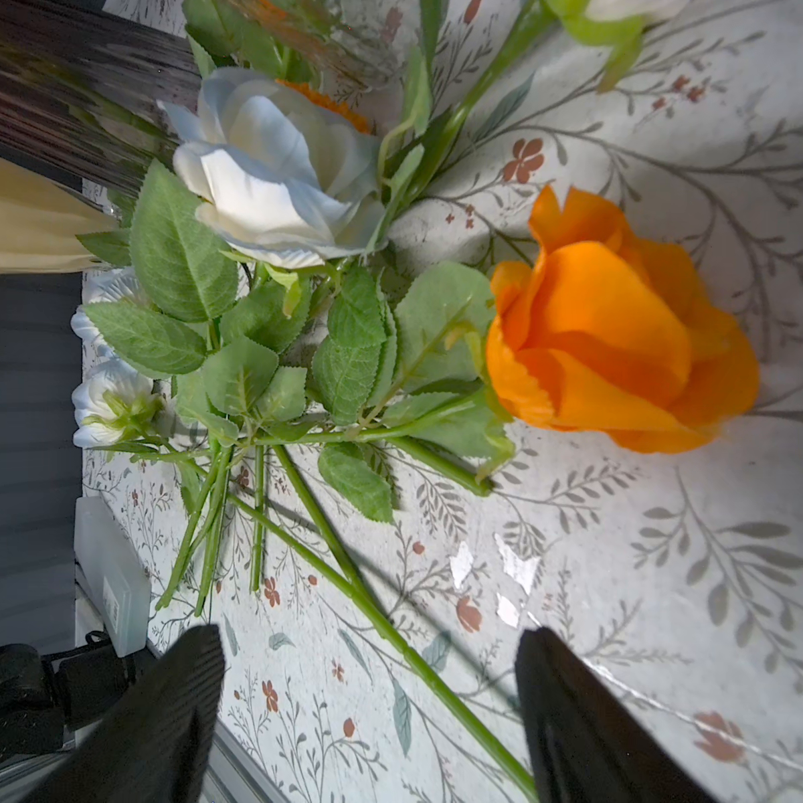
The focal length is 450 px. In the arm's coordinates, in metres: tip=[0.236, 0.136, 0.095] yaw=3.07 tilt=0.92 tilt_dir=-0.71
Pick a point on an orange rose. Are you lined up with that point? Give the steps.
Orange rose: pixel (613, 349)
Where the gripper would land, going straight down: (560, 557)
Error right in the picture: about 0.034 m
Error up in the picture: about 0.061 m
Picture right, in the arm's axes = (cos(yaw), sin(yaw)) = (cos(3.07), sin(3.07)) = (-0.997, 0.072)
Picture up, in the arm's axes = (-sin(yaw), cos(yaw)) = (-0.072, -0.997)
Move = error right * picture right + error up * picture up = 0.034 * (-0.997, 0.072) + 0.061 * (-0.072, -0.997) = (-0.038, -0.058) m
Goal = tip + move = (0.236, 0.136) + (-0.038, -0.058) = (0.198, 0.078) m
Distance to move = sqrt((-0.038)^2 + (-0.058)^2) = 0.069 m
Lined up (within 0.02 m)? 0.069 >= 0.02, so no
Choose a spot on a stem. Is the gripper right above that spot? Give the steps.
Stem: pixel (407, 444)
Where the gripper would land, going straight down: (560, 557)
Error right in the picture: about -0.066 m
Error up in the picture: about 0.033 m
Picture right, in the arm's axes = (cos(yaw), sin(yaw)) = (cos(3.07), sin(3.07)) = (-0.997, 0.072)
Picture up, in the arm's axes = (-sin(yaw), cos(yaw)) = (-0.072, -0.997)
Move = error right * picture right + error up * picture up = -0.066 * (-0.997, 0.072) + 0.033 * (-0.072, -0.997) = (0.063, -0.038) m
Goal = tip + move = (0.236, 0.136) + (0.063, -0.038) = (0.299, 0.098) m
Distance to move = sqrt(0.063^2 + (-0.038)^2) = 0.074 m
Lined up (within 0.02 m)? 0.074 >= 0.02, so no
